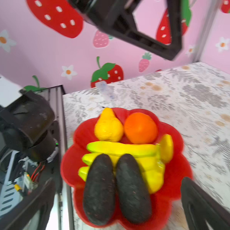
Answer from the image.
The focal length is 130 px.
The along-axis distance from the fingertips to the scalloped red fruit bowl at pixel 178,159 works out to 0.123 metres.
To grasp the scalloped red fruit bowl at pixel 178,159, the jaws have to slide right.
